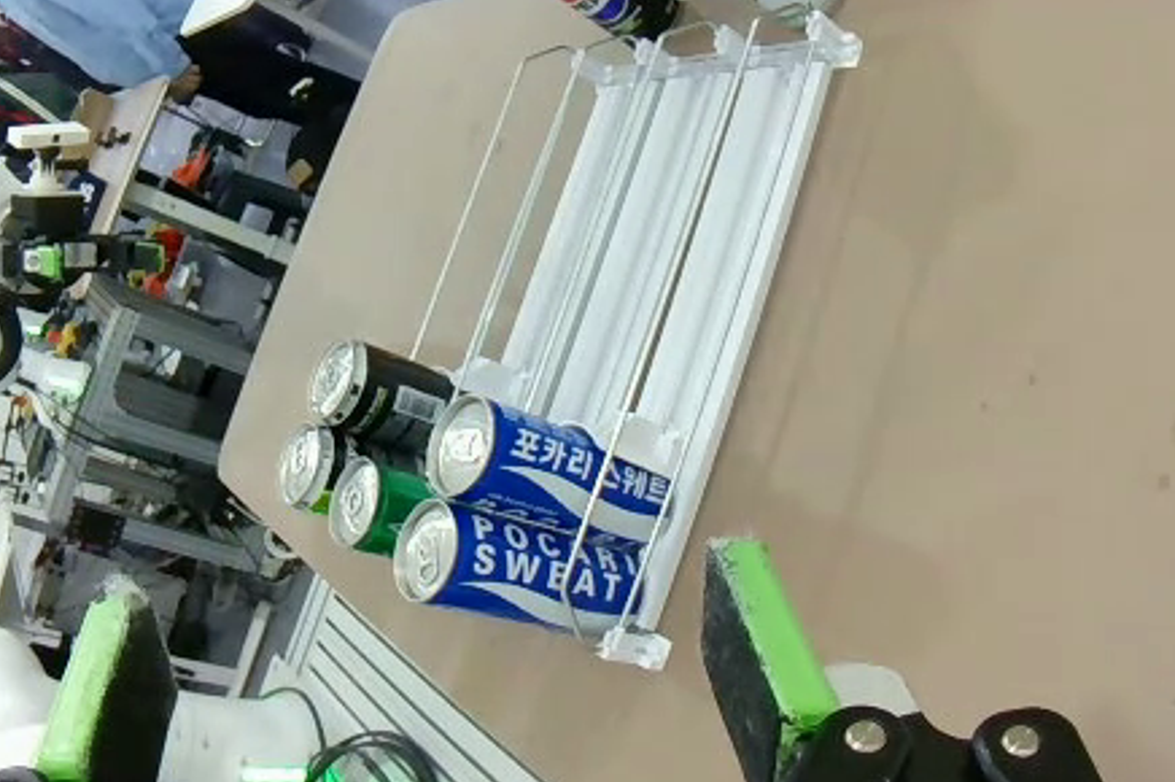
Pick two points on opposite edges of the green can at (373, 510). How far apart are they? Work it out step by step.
Actual size ≈ 4.8 cm
Edge pixels: (355, 547), (394, 470)
Size in the image = √((394 - 355)² + (547 - 470)²) = 86 px
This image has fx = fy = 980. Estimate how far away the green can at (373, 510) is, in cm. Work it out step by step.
Depth = focal length × actual size / size in the image = 980 × 4.8 / 86 = 54.7 cm
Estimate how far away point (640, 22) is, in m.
0.679
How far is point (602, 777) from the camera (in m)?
0.512
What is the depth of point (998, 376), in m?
0.411
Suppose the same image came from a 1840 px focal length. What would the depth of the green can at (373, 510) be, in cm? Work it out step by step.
Depth = focal length × actual size / size in the image = 1840 × 4.8 / 86 = 102.7 cm
